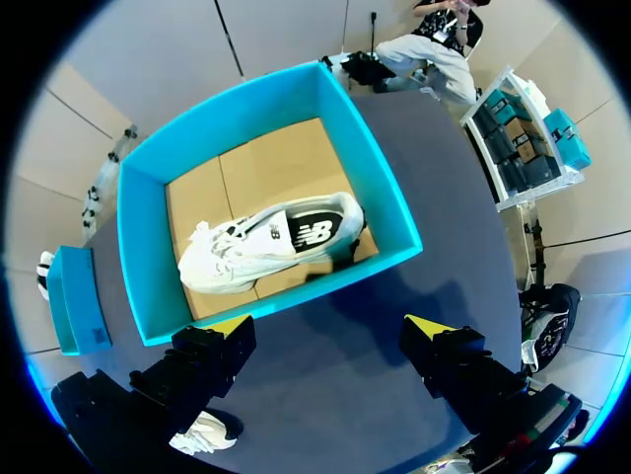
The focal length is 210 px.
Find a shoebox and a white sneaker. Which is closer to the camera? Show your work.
Shoebox: at (218, 163), depth ~ 33.7 cm
White sneaker: at (224, 259), depth ~ 23.8 cm
Comparison: 23.8 < 33.7
Answer: white sneaker
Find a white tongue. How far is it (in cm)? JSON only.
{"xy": [270, 237], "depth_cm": 23.0}
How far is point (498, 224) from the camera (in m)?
0.354
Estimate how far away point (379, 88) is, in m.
1.278
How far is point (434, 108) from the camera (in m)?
0.384
